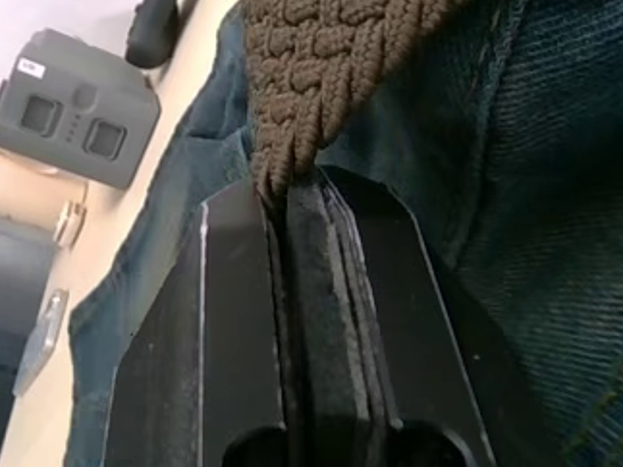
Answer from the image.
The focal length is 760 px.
**Question:** From where this photo was taken, how far away is the spot at pixel (423, 114)? A rough figure will do. Reply in plain English.
**Answer:** The spot at pixel (423, 114) sits 94 millimetres from the camera.

**Question:** Quick sanity check: the spot at pixel (558, 122) more than 120 millimetres out from the camera?
**Answer:** No.

**Question:** 380 millimetres: is the spot at pixel (184, 62) farther than that from the camera?
**Answer:** Yes.

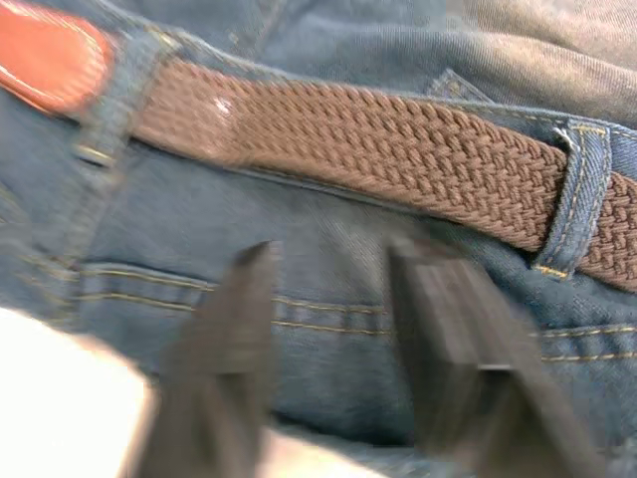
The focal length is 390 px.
**Question:** From where this photo was taken, how far away is the spot at pixel (314, 312)? A rough figure will do. Reply in plain English.
**Answer:** The spot at pixel (314, 312) sits 109 millimetres from the camera.

**Question:** Quick sanity check: the spot at pixel (265, 141) more than 63 millimetres out from the camera?
**Answer:** Yes.

**Question:** 64 millimetres: is the spot at pixel (594, 303) farther than that from the camera?
**Answer:** Yes.

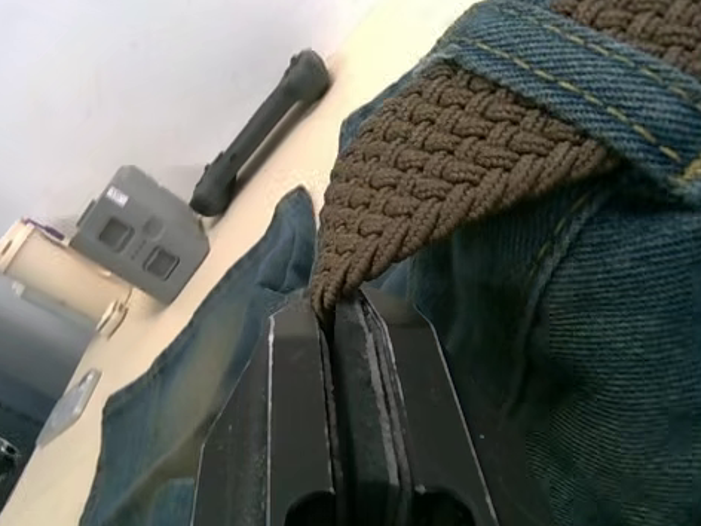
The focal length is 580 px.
**Question:** From where this photo was taken, how far away is the spot at pixel (357, 141)? A rough figure will do. Reply in plain English.
**Answer:** The spot at pixel (357, 141) sits 90 millimetres from the camera.

**Question:** Quick sanity check: the spot at pixel (208, 289) more than 250 millimetres out from the camera?
**Answer:** Yes.

**Question:** 1000 millimetres: is the spot at pixel (303, 150) farther than that from the camera?
**Answer:** No.

